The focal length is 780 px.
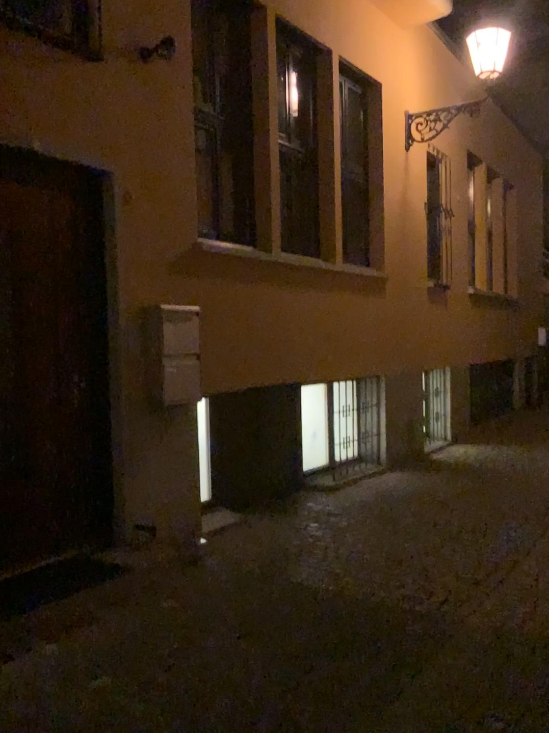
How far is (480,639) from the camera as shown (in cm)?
380

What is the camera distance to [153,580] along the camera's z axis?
4491mm

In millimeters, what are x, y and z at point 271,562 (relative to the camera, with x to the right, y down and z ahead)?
(-23, 1217, 4869)

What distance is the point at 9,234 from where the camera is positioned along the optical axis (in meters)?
4.38

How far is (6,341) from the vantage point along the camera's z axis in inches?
172

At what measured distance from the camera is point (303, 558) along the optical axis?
4.95 metres

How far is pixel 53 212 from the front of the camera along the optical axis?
4633 millimetres

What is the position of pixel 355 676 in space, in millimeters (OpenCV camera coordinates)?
(356, 1361, 3436)

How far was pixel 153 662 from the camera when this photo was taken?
349cm

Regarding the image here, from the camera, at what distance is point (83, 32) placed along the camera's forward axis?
4.63 metres

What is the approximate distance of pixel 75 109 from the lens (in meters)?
4.64

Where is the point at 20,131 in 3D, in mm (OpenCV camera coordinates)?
(-1388, -1283, 4298)

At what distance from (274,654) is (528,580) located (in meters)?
1.79

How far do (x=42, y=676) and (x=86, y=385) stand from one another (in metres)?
1.98
